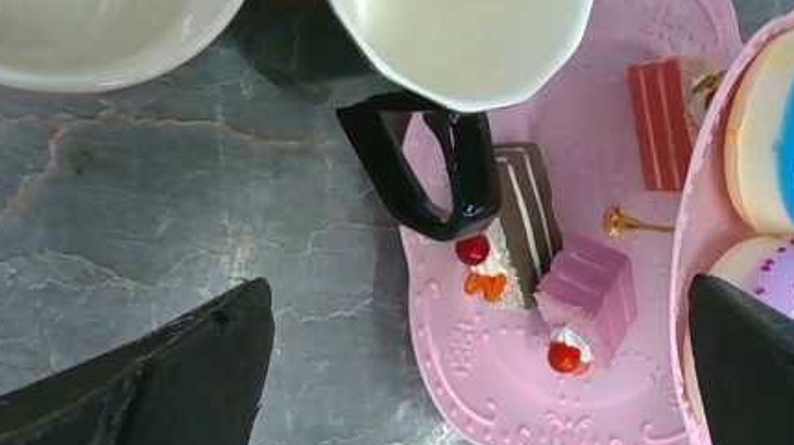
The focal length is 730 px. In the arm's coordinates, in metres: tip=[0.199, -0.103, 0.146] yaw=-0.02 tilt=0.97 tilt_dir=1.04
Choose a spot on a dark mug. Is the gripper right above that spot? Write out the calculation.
Dark mug: at (462, 133)
Going straight down, the gripper lands at: (257, 240)
Offset right in the image ~ 0.023 m
Offset up in the image ~ 0.035 m
Image right, in the arm's axes = (cos(yaw), sin(yaw)) = (cos(-0.02), sin(-0.02)) = (1.000, -0.020)
Image up, in the arm's axes = (-sin(yaw), cos(yaw)) = (0.020, 1.000)
Move = offset right * image right + offset up * image up = 0.023 * (1.000, -0.020) + 0.035 * (0.020, 1.000) = (0.024, 0.035) m
Goal = tip + move = (0.199, -0.103) + (0.024, 0.035) = (0.223, -0.068) m
Distance to move = sqrt(0.024**2 + 0.035**2) = 0.042 m
Lined up (within 0.02 m)? 0.042 >= 0.02, so no
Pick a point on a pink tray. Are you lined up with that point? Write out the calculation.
Pink tray: at (577, 434)
Going straight down, the gripper lands at: (257, 240)
Offset right in the image ~ 0.149 m
Offset up in the image ~ -0.104 m
Image right, in the arm's axes = (cos(yaw), sin(yaw)) = (cos(-0.02), sin(-0.02)) = (1.000, -0.020)
Image up, in the arm's axes = (-sin(yaw), cos(yaw)) = (0.020, 1.000)
Move = offset right * image right + offset up * image up = 0.149 * (1.000, -0.020) + (-0.104) * (0.020, 1.000) = (0.147, -0.107) m
Goal = tip + move = (0.199, -0.103) + (0.147, -0.107) = (0.346, -0.210) m
Distance to move = sqrt(0.147**2 + (-0.107)**2) = 0.182 m
Lined up (within 0.02 m)? 0.182 >= 0.02, so no
